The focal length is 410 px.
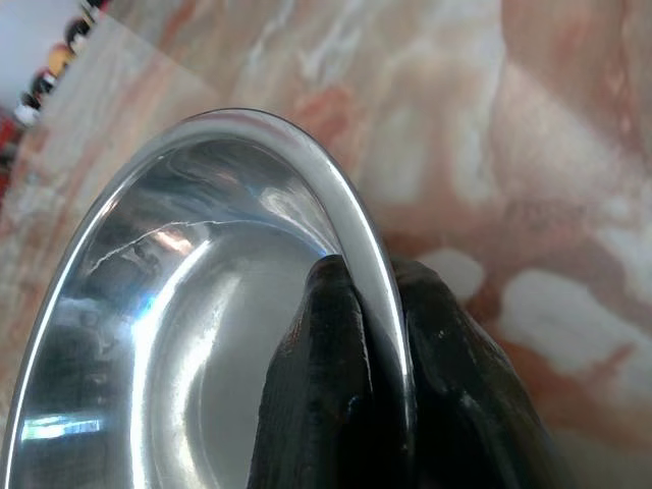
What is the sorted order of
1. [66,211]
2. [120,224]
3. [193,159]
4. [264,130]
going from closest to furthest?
[264,130] → [193,159] → [120,224] → [66,211]

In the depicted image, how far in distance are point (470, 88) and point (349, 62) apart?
6.7cm

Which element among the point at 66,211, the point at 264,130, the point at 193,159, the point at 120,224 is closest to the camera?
the point at 264,130

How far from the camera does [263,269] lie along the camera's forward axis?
6.03 inches

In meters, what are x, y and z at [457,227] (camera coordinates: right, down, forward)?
(0.040, -0.004, 0.123)

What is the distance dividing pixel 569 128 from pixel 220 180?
4.31 inches

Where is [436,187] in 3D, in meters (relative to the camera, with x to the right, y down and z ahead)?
(0.036, -0.018, 0.132)

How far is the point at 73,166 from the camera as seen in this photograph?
1.465ft

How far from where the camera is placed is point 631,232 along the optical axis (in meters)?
0.09

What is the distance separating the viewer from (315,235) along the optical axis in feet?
0.45

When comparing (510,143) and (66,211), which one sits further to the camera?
(66,211)

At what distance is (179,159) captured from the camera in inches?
5.55

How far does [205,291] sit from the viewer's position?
0.557 feet

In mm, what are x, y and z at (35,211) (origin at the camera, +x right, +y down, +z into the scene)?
(-348, -37, 492)

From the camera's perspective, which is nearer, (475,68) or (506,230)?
(506,230)

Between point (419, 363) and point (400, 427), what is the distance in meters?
0.01

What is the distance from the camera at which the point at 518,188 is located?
11.5 centimetres

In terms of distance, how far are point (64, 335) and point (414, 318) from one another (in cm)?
16.8

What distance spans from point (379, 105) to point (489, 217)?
0.07m

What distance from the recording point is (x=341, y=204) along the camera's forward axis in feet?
0.28

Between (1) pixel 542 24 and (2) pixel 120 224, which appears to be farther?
(2) pixel 120 224

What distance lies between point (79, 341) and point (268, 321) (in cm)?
9.2

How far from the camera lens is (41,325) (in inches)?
6.82
